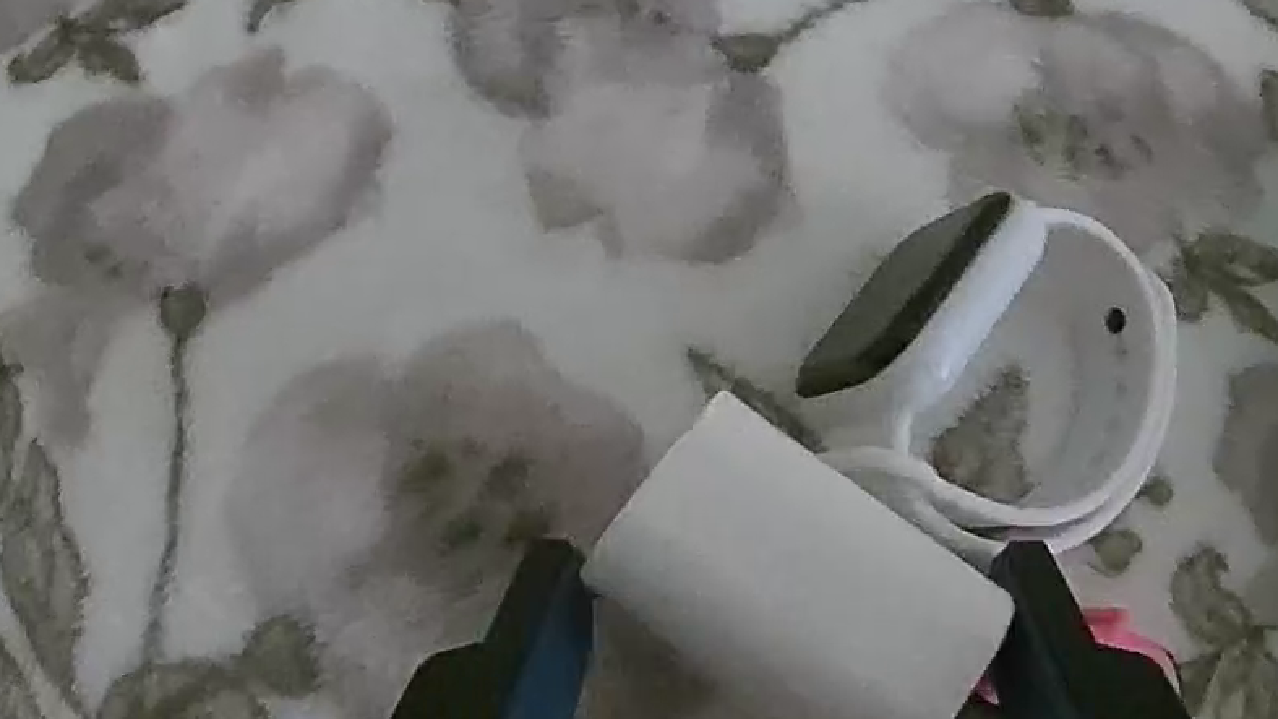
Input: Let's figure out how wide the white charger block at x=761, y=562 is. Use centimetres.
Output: 2.7 centimetres
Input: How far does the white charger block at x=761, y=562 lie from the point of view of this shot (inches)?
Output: 4.0 inches
